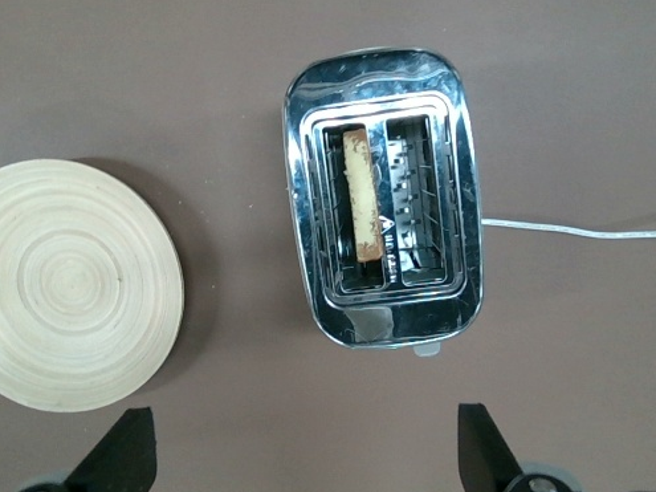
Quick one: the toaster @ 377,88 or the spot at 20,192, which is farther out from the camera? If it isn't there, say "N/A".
The spot at 20,192.
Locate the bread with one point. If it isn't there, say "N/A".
363,204
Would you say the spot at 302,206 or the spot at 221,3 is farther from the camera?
The spot at 221,3.
